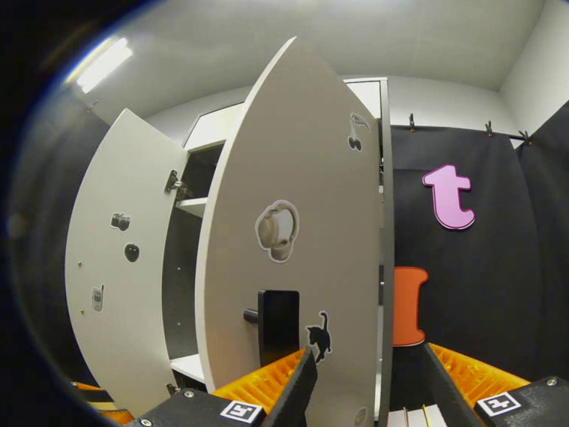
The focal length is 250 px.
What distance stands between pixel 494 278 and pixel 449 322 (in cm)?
21.8

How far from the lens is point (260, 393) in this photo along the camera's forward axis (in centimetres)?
8.5

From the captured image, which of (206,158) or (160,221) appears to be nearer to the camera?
(160,221)

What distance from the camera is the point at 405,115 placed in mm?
1425

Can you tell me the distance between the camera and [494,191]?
0.603 m

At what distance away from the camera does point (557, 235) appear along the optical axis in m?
0.365

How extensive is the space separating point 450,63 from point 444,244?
6.192ft

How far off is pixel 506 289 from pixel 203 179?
3.233 ft

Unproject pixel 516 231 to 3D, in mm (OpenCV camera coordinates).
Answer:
(743, 48, 502)

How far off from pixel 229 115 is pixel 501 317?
1.032 metres

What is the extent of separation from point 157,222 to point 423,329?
811mm

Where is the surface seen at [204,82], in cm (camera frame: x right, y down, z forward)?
(-98.8, -153.8, 209.1)

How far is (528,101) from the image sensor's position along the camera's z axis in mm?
839

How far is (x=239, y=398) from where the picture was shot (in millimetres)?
80

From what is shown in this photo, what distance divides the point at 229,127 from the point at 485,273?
34.33 inches

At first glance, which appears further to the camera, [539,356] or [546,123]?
[546,123]

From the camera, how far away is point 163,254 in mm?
514

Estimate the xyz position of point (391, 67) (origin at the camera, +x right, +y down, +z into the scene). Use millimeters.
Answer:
(774, -1491, 1575)

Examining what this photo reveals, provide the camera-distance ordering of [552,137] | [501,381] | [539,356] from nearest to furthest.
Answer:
[501,381] → [539,356] → [552,137]

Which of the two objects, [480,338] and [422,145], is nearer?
[480,338]

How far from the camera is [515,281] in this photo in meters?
0.447

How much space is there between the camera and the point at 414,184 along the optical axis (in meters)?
0.743

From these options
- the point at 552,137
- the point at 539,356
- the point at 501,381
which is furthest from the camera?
the point at 552,137
